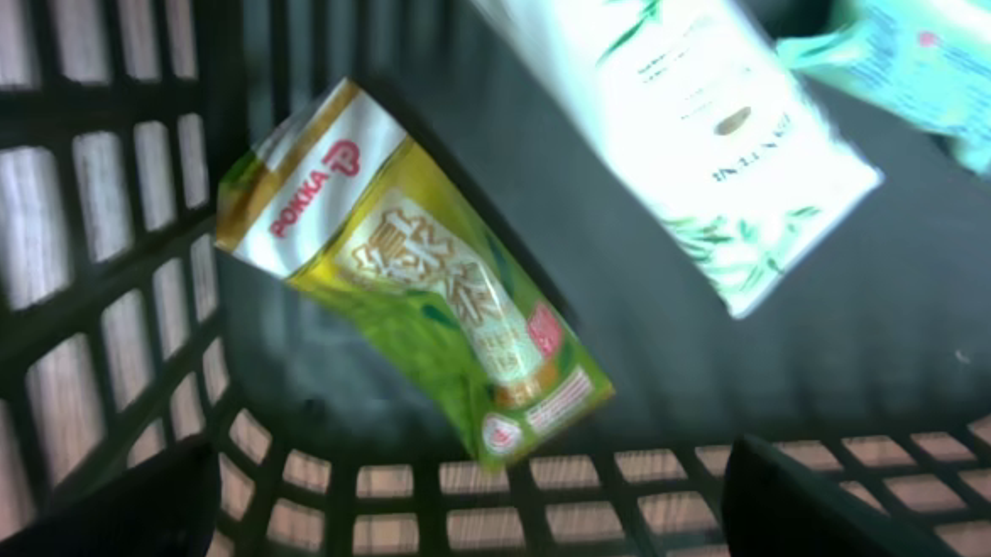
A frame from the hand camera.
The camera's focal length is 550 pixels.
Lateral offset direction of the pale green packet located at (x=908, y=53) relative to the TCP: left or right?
Right
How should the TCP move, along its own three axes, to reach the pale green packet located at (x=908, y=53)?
Right by 5.9 in; up by 2.3 in; forward by 4.9 in
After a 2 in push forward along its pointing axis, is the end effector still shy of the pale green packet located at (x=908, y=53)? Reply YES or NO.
YES
